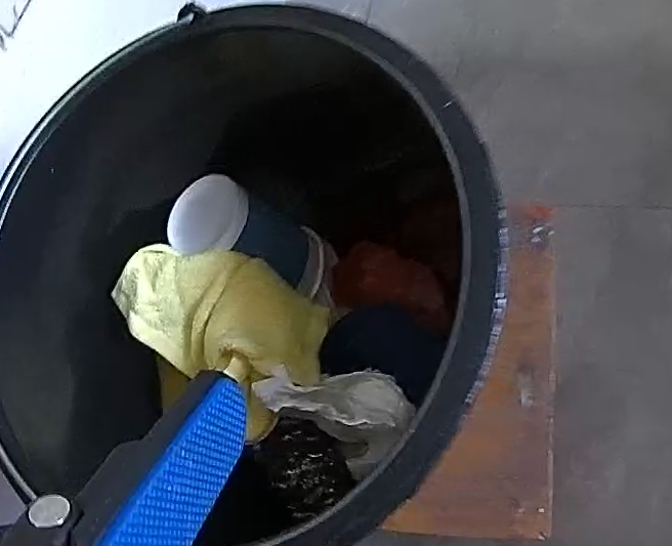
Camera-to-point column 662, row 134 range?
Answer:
The distance from the camera to point column 662, row 134 is 34.9 inches.
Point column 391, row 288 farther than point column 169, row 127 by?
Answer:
Relative to point column 169, row 127, point column 391, row 288 is further back by 3.1 inches.
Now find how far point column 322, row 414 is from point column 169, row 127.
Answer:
In the real scene, point column 169, row 127 and point column 322, row 414 are separated by 6.5 inches, point to point.
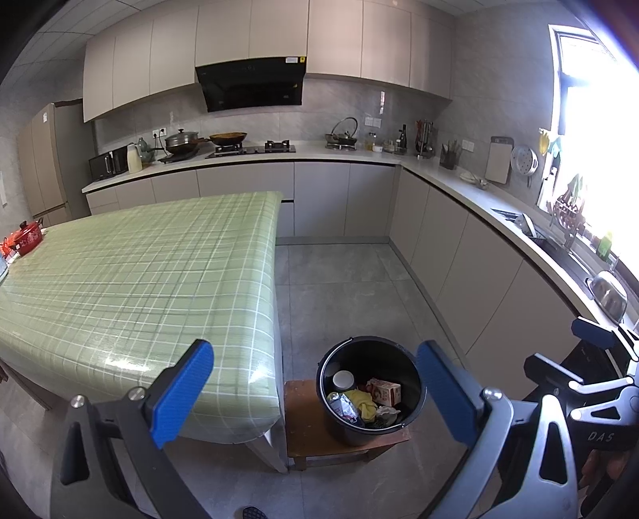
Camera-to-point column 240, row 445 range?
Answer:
The distance from the camera to point column 240, row 445 is 32.6 inches.
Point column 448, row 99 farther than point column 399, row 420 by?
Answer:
Relative to point column 399, row 420, point column 448, row 99 is further back by 42.1 inches.
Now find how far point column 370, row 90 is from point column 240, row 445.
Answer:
In the real scene, point column 240, row 445 and point column 370, row 90 are separated by 108.2 inches, point to point.
